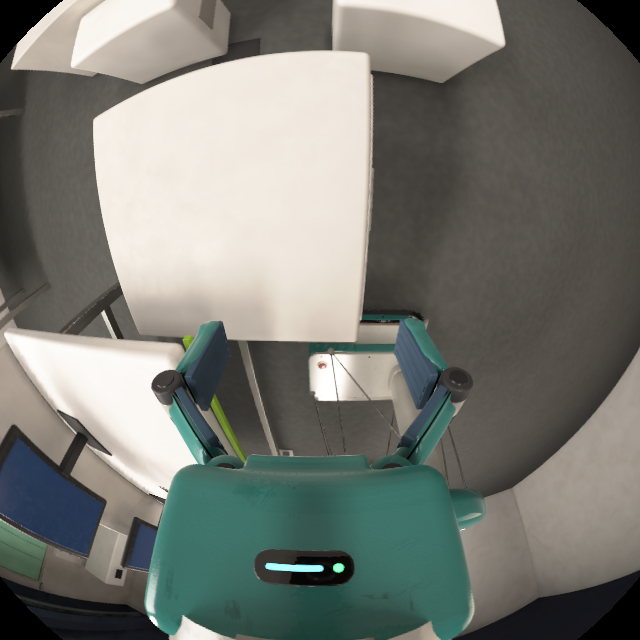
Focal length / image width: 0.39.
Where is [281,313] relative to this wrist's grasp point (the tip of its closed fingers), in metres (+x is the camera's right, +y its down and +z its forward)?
(-0.070, -0.022, 0.338)

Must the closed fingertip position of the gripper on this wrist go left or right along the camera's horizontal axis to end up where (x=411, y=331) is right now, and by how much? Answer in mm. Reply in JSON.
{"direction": "right", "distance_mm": 51}

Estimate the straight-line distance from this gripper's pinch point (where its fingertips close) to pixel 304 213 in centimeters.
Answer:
29.5

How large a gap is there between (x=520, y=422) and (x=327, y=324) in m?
2.701

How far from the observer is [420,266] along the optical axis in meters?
1.026

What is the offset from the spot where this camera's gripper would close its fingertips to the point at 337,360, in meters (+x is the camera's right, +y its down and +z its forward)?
(0.074, 0.151, 0.832)

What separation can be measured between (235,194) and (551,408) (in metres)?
3.270

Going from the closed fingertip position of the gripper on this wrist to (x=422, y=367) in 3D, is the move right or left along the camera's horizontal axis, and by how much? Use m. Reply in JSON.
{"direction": "right", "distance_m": 0.049}

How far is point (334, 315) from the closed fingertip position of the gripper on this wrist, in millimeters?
339

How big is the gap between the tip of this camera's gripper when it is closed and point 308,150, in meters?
0.319

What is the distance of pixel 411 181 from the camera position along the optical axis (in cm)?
82.7

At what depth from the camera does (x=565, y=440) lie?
247.9 centimetres

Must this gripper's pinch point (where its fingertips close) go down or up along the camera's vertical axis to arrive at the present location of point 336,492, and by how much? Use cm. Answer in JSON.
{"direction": "down", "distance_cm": 2.8}

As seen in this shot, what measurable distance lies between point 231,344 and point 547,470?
6.143m

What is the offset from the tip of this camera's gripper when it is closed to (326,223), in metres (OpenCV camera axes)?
(0.015, -0.165, 0.242)

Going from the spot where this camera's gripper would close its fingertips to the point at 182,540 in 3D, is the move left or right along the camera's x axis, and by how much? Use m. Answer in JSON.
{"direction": "left", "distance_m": 0.024}

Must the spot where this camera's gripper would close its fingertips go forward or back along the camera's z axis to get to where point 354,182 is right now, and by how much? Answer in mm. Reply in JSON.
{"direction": "forward", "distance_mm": 203}

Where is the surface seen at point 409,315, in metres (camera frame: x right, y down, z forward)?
(0.434, -0.022, 1.146)

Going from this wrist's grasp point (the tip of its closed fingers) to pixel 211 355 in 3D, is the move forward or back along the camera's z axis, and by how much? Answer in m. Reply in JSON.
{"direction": "back", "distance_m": 0.023}

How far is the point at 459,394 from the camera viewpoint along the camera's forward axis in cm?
8.4
